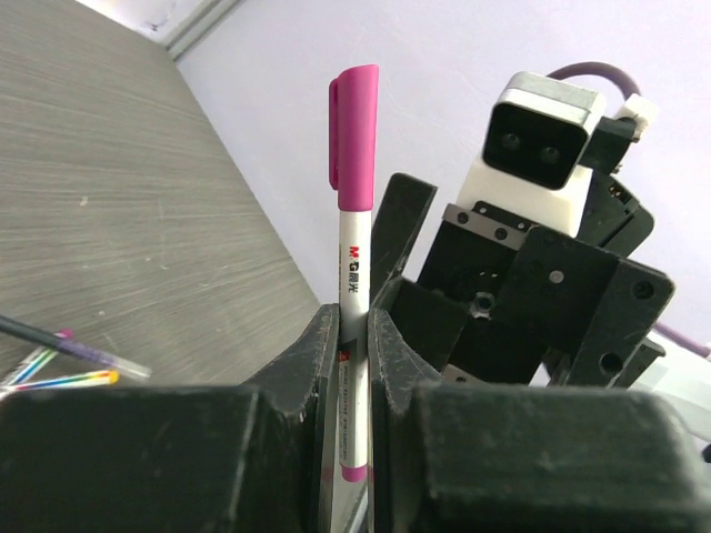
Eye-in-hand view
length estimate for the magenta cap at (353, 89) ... 40 millimetres
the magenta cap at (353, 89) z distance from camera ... 123 millimetres
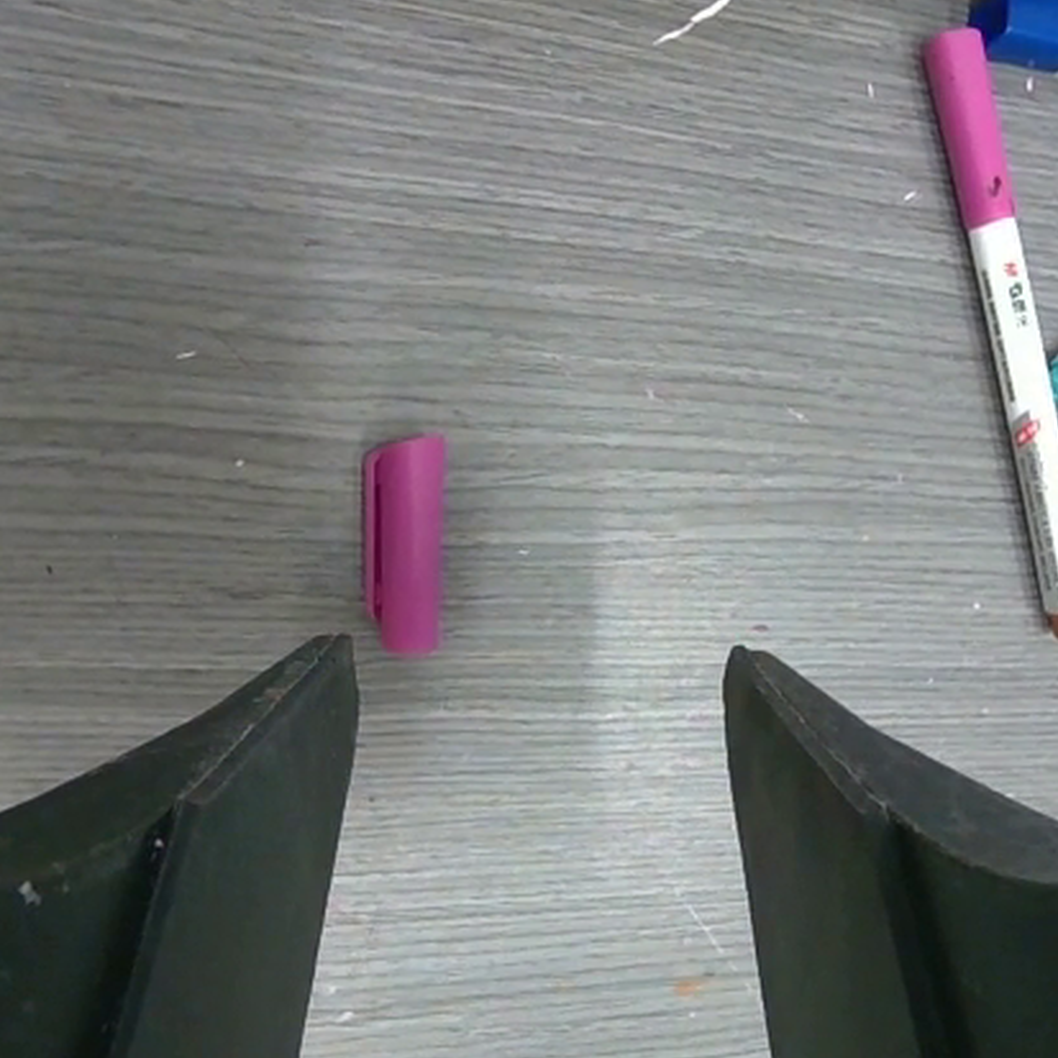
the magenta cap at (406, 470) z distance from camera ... 188 millimetres
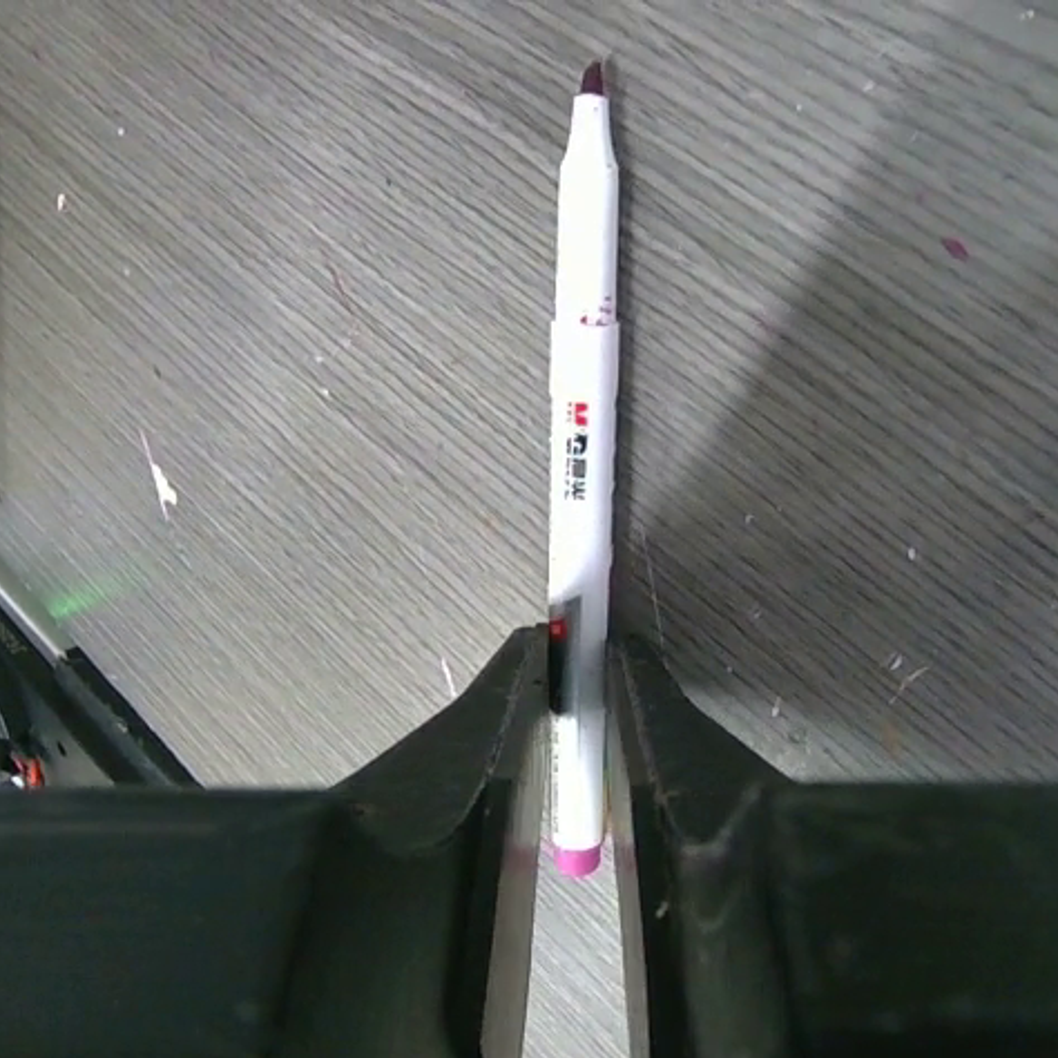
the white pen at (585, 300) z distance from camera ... 122 millimetres
